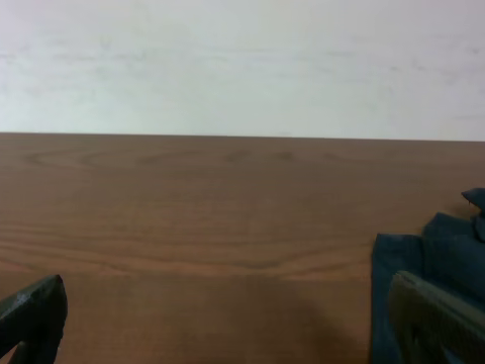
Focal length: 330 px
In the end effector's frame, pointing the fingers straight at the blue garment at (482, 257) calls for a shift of 232 mm right and 114 mm down.
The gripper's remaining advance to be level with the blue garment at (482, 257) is 168 mm.
